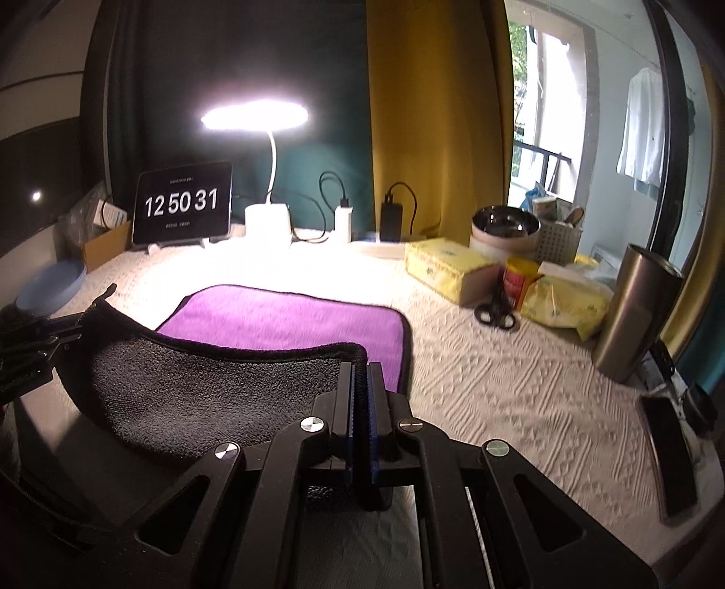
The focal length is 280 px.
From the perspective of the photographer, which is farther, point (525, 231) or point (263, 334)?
point (525, 231)

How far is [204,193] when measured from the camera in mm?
508

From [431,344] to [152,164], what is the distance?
0.760 meters

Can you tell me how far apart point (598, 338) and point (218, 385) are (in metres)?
0.410

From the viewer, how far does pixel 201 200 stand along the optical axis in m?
0.507

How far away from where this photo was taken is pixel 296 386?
0.158 meters

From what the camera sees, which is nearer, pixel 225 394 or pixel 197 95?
pixel 225 394

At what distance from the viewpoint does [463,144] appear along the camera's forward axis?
0.409 metres

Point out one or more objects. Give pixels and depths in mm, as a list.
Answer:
- towel (281, 324): 311 mm

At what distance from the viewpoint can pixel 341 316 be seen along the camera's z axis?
13.10 inches

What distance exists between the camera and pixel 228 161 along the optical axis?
0.515 m

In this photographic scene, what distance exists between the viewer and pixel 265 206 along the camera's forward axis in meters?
0.509

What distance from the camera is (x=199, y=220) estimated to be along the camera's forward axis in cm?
51.0

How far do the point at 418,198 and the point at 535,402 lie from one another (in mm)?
417

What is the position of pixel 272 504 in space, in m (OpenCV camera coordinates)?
(-0.019, 0.045, 0.045)

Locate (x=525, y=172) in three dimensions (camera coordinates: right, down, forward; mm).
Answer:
(1406, -1047, 1905)

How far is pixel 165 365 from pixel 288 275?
0.277 m

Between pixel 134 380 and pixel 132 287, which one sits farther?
pixel 132 287
